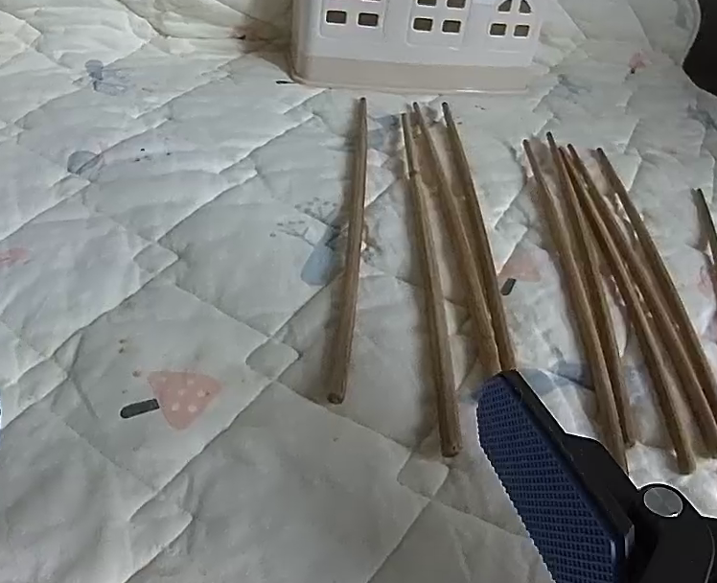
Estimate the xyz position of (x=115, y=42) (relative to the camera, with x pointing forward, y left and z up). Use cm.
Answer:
(39.3, 18.1, 18.8)

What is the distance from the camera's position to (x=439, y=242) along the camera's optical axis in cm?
30.3

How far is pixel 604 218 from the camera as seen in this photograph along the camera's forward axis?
33.9cm

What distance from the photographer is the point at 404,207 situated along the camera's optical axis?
318 mm

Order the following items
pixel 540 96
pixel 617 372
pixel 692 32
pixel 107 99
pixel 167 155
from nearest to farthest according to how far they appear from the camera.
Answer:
pixel 617 372 < pixel 167 155 < pixel 107 99 < pixel 540 96 < pixel 692 32

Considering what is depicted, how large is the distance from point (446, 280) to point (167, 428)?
148 millimetres

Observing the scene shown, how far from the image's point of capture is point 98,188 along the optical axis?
0.948ft

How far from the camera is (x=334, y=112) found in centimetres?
37.5

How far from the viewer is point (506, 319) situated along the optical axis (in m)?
0.270

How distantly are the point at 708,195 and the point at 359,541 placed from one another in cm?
35.6

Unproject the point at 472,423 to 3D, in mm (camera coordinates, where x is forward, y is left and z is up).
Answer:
(232, -47, -53)

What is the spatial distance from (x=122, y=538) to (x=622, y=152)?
40.4 cm

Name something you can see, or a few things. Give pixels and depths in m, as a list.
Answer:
- quilted cream cloth (92,261): 0.254 m
- cream house-shaped utensil holder (418,2): 0.369 m

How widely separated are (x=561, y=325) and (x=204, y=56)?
1.047ft

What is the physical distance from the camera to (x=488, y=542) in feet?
0.647

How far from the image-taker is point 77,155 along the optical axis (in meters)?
0.305

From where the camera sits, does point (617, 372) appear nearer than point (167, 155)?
Yes

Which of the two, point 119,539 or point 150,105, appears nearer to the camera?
point 119,539
